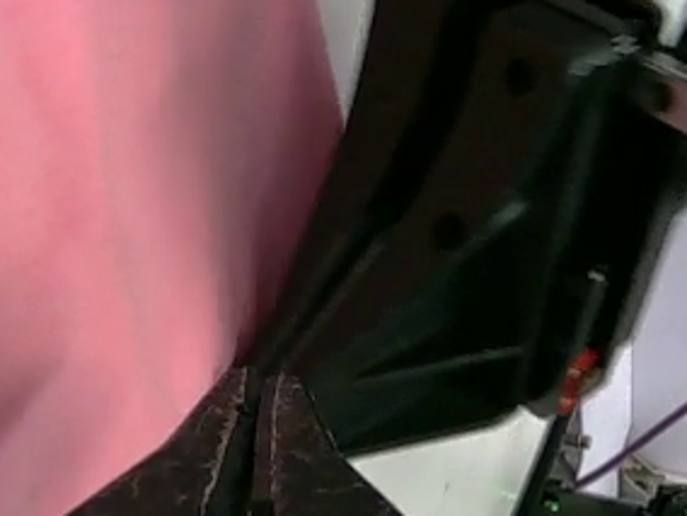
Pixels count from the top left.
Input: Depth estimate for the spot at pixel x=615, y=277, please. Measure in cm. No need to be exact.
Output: It's about 21 centimetres away.
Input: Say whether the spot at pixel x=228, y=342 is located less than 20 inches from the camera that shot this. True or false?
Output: True
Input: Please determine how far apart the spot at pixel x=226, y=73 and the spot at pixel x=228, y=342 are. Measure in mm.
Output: About 60 millimetres apart.
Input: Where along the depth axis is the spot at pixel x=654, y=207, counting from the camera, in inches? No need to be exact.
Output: Depth: 8 inches.
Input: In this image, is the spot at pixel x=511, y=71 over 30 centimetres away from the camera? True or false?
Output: False
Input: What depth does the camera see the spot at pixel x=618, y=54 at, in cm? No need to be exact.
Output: About 17 centimetres from the camera.
